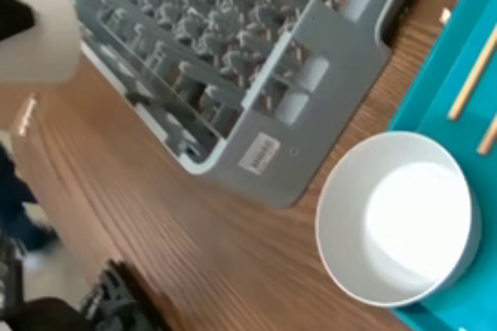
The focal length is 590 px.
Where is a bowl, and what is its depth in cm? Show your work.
Location: (395, 210)
Endpoints: (357, 146), (431, 294)
Span in pixels = sqrt((431 - 357)^2 + (294 - 146)^2) = 165 px
Real span ≈ 11.6 cm
Depth = focal length * real span / span in pixels = 590 * 11.6 / 165 = 41.5 cm
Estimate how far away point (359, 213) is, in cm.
45.9
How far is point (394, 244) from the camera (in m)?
0.441
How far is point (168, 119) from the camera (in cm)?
56.4
